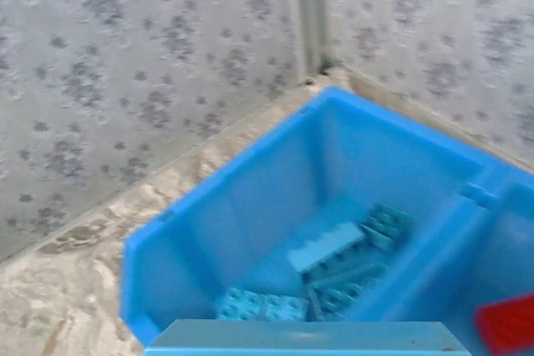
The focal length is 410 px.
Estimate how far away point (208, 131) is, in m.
0.56
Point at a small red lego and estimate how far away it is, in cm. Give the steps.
Location: (512, 326)
Opposite edges: (511, 299), (525, 349)
Span in the image = sqrt((525 - 511)**2 + (349 - 299)**2) = 52 px
Physical span ~ 3.6 cm
Depth = focal length * physical span / span in the image = 410 * 3.6 / 52 = 28.4 cm
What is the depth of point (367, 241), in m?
0.36
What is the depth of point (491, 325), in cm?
29.5
